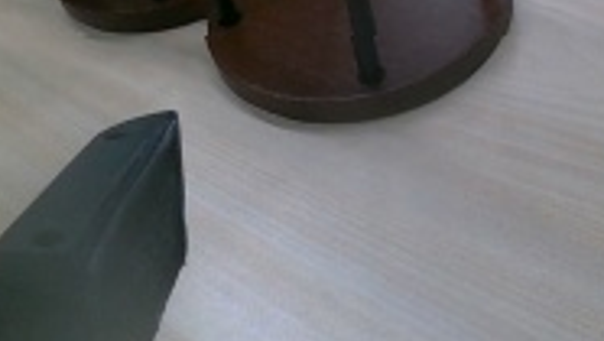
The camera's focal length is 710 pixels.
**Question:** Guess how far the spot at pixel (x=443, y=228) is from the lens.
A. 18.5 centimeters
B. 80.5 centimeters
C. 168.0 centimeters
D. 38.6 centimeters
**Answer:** A

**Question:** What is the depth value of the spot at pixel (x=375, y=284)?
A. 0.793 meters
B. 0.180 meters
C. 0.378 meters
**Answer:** B

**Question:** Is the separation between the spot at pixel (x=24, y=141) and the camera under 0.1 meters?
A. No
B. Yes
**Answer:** A

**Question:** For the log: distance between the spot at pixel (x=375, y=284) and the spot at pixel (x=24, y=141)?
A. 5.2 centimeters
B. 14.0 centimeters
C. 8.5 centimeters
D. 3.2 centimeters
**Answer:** B

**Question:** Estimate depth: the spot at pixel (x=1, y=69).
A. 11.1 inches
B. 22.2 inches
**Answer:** A

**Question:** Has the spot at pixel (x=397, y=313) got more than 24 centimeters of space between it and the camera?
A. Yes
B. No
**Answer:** B

